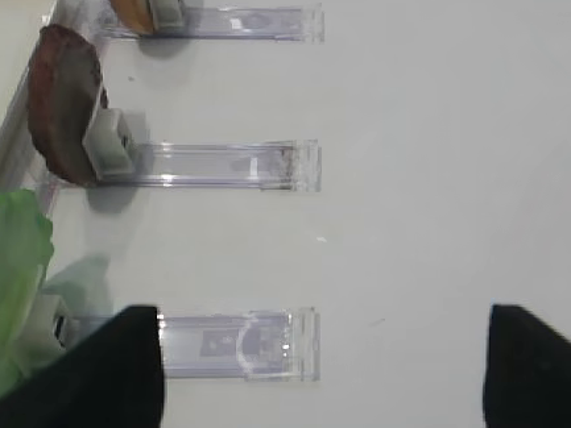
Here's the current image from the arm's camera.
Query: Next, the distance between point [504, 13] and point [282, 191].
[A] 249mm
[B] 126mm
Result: A
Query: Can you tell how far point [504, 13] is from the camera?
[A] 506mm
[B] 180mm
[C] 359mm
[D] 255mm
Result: A
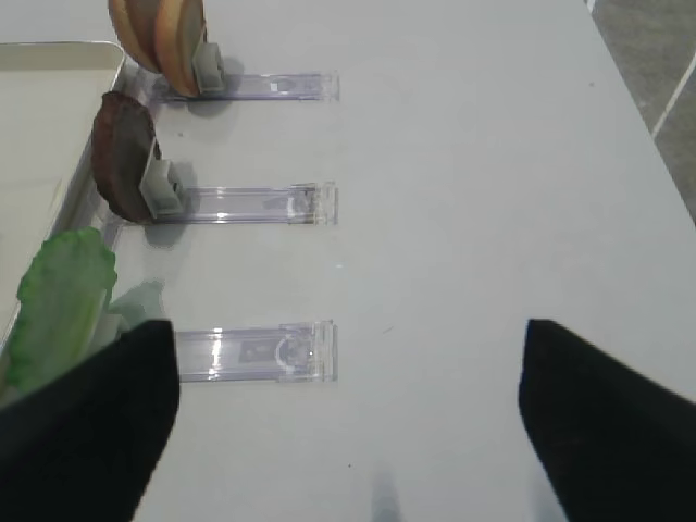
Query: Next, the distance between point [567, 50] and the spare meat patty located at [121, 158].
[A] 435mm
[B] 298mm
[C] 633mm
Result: A
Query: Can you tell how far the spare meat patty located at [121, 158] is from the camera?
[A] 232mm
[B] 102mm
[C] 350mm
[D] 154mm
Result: C
